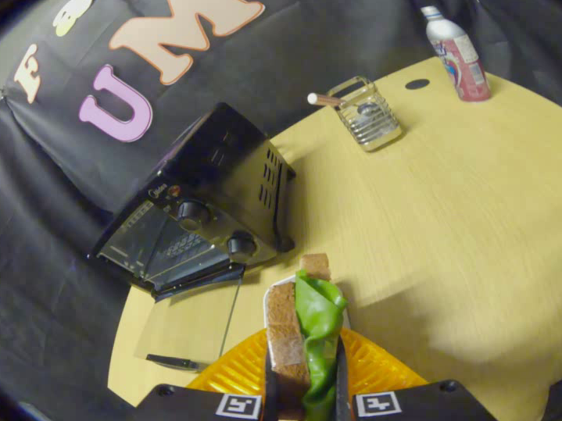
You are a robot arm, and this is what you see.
How much depth separates the spot at pixel (481, 300) from the spot at pixel (194, 294)?
A) 27.1cm
B) 56.2cm
C) 39.0cm
D) 18.8cm
Answer: A
I need to know if the spot at pixel (470, 169) is closer than 39cm to the camera.
A) Yes
B) No
Answer: A
Who's farther from the camera here, the spot at pixel (354, 344) or the spot at pixel (295, 93)?
A) the spot at pixel (295, 93)
B) the spot at pixel (354, 344)
Answer: A
What's the range from the camera to the spot at pixel (398, 206)?
A) 56.0cm
B) 121.7cm
C) 264.3cm
D) 25.8cm
Answer: D
distance camera the spot at pixel (227, 99)
A) 64.3cm
B) 18.5cm
C) 34.5cm
Answer: A
Find the distance between the spot at pixel (481, 300) and the spot at pixel (470, 169).
A) 29.8cm
B) 16.1cm
C) 55.0cm
Answer: B
Measure the straight-line distance from the spot at pixel (194, 294) to the spot at pixel (398, 206).
A) 36.6cm
B) 53.3cm
C) 25.2cm
Answer: A
